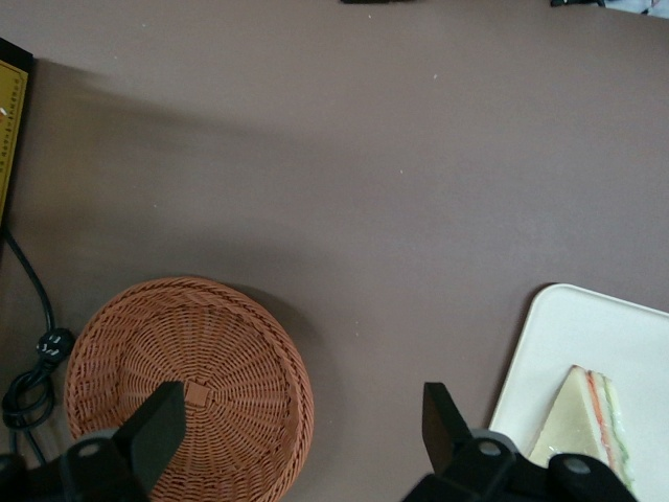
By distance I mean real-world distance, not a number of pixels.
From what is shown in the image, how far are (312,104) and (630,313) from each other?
43.3 cm

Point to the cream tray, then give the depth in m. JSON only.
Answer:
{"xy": [584, 335], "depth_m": 0.458}

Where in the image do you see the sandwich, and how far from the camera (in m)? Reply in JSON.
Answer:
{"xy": [584, 419], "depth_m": 0.446}

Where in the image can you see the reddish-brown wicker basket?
(188, 388)

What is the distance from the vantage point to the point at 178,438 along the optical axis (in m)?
0.143

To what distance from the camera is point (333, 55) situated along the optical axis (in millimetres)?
467

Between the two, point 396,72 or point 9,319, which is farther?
point 9,319

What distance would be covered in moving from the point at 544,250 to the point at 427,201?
0.470 ft

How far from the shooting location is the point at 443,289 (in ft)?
1.545

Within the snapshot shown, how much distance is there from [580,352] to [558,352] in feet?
0.079

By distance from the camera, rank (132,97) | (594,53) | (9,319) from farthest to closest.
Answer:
(9,319), (132,97), (594,53)

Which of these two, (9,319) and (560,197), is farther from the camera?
(9,319)

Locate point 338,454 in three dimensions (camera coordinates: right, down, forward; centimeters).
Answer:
(0.1, 24.2, 49.4)

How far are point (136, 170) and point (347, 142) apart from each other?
262 mm

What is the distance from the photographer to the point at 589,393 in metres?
0.452

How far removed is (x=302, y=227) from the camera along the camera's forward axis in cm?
48.1

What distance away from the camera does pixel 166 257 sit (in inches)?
19.65

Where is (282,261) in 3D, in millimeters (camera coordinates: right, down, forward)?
(-65, 6, 486)

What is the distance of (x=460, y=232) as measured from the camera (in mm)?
465

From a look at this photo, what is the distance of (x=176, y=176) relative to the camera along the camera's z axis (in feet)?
1.616
